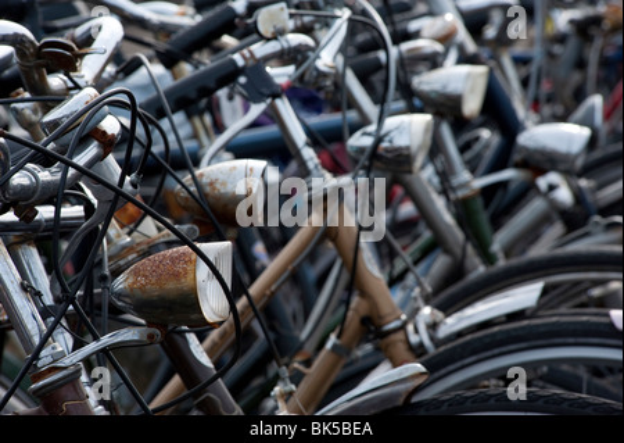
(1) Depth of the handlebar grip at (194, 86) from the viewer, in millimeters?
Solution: 1542mm
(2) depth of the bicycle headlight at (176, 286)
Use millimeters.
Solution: 1209mm
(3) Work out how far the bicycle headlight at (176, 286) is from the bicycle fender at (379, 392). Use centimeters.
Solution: 31.2cm
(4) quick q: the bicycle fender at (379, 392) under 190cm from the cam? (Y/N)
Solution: Y
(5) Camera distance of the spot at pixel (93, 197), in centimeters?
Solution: 132.9cm
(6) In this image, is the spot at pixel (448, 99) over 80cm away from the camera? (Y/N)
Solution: Y
